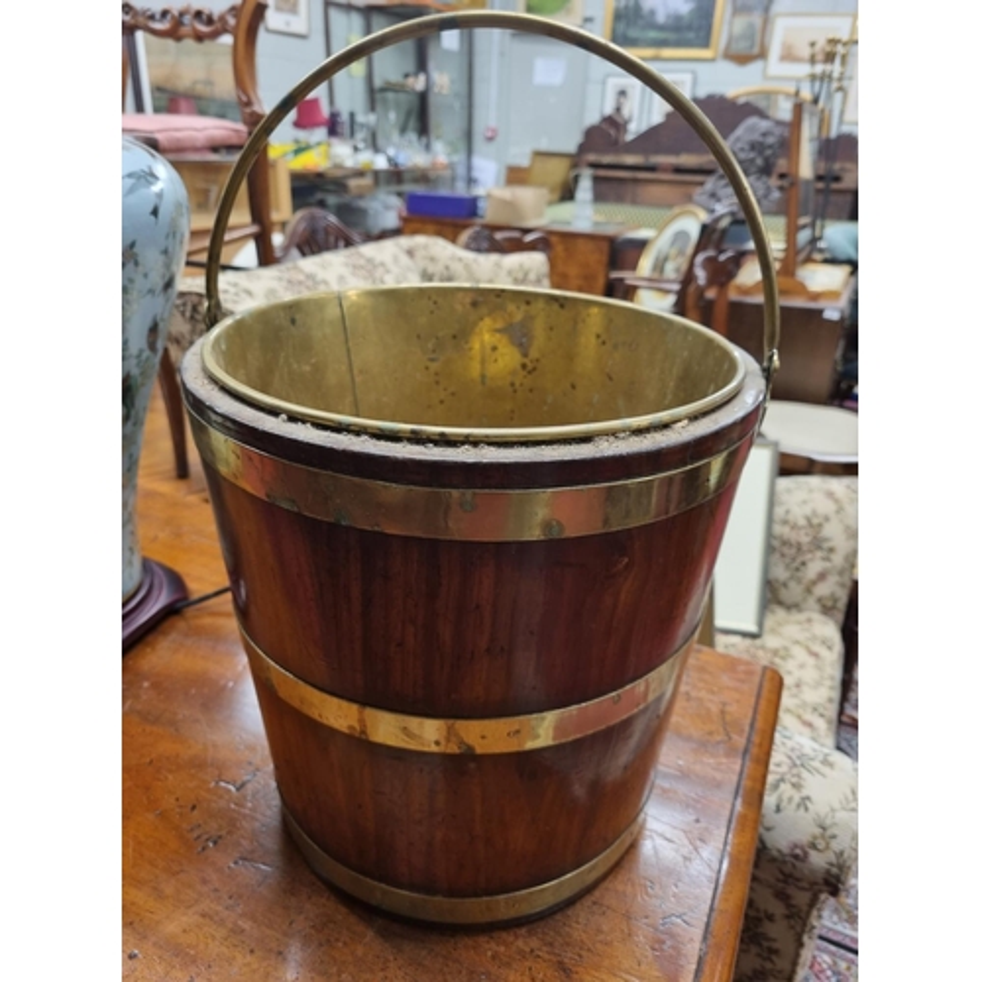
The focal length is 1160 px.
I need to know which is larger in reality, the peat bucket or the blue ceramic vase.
The peat bucket

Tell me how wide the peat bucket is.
11 in

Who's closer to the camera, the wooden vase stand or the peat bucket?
The peat bucket

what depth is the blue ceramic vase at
35 in

